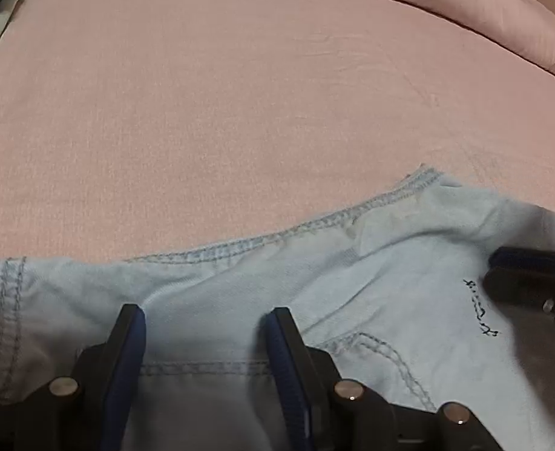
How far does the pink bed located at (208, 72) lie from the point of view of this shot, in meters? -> about 0.201 m
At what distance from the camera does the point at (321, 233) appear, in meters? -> about 0.148 m
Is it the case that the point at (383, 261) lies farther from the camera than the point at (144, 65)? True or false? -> false
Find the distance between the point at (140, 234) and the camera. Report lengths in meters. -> about 0.129 m
